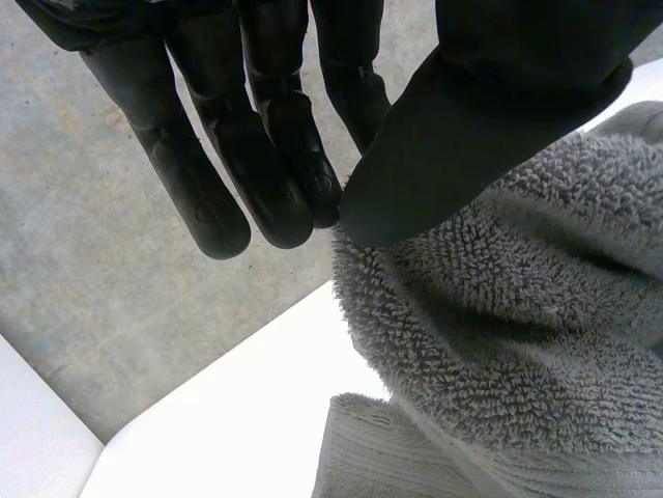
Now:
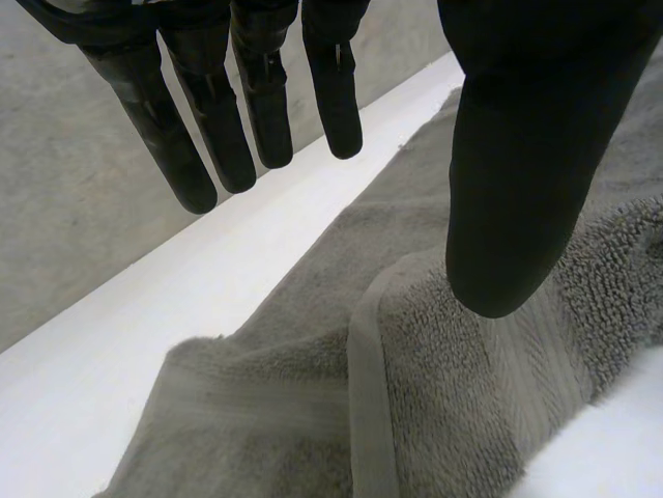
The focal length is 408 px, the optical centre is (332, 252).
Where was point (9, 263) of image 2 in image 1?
[201, 300]
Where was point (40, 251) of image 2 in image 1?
[223, 291]
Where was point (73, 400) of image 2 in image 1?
[254, 432]
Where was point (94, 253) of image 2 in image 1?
[264, 294]
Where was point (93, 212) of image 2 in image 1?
[265, 257]
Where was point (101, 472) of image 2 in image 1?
out of view
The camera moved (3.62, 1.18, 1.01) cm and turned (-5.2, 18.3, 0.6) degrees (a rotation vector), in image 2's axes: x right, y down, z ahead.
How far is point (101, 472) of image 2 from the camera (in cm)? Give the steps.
In image 1: out of view, so can't triangulate
Depth by eye ≈ 29.6 cm
